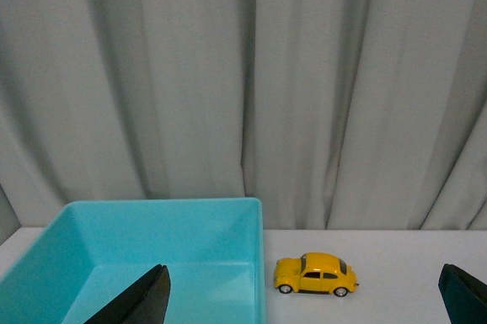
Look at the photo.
- What distance is the yellow beetle toy near 315,276 from the robot's fingertips? (Unit: mm) A rough figure will do.
- ~324 mm
